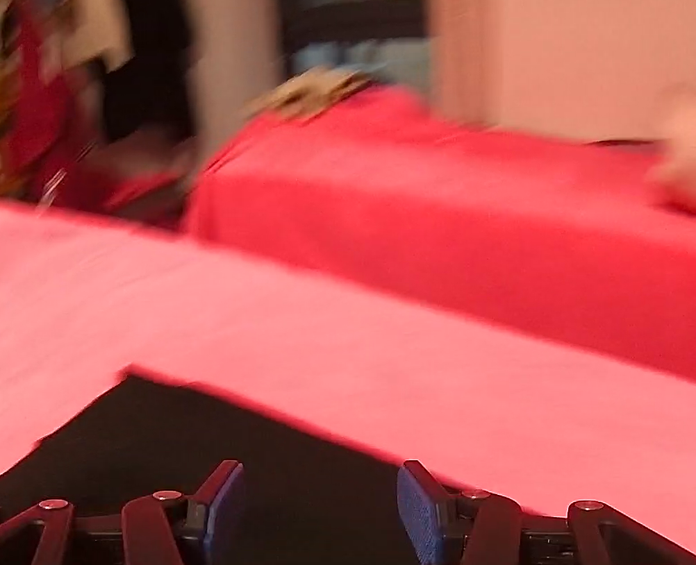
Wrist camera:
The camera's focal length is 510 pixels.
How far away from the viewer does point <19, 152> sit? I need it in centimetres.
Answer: About 149.2 centimetres.
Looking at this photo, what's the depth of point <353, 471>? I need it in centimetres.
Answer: The depth is 25.5 centimetres.
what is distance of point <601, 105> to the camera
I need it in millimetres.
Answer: Point <601, 105> sits about 1204 millimetres away.
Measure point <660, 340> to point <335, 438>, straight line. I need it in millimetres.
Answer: It's about 594 millimetres.
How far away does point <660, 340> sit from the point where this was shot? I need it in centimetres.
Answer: I'd say 65.6 centimetres.
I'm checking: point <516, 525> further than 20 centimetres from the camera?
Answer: nope
